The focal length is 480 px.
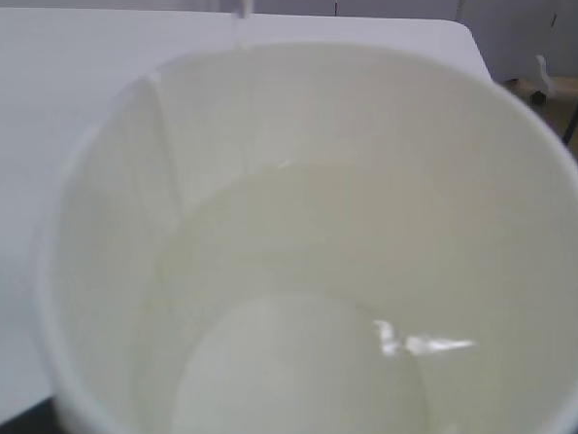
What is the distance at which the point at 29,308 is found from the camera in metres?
0.256

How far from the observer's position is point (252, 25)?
1.762 ft

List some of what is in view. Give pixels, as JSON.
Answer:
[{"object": "cup", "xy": [322, 132]}]

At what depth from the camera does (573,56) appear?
175.6 centimetres

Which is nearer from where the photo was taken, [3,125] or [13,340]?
[13,340]

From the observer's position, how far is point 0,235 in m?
0.295

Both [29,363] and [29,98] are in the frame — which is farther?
[29,98]

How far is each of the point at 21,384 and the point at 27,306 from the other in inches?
1.87

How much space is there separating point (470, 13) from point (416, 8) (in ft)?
0.629

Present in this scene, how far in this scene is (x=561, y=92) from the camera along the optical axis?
1864 mm

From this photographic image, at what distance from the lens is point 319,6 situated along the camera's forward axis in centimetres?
170.0

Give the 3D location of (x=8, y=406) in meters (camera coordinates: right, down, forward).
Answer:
(-0.123, 0.083, 0.214)

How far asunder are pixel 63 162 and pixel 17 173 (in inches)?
1.19

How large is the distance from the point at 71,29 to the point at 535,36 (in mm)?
1704

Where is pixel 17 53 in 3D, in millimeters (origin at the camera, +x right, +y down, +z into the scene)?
(-275, -166, 487)

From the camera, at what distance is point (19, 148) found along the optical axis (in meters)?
0.363

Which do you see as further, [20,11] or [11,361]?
[20,11]

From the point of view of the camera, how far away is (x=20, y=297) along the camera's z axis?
261 mm
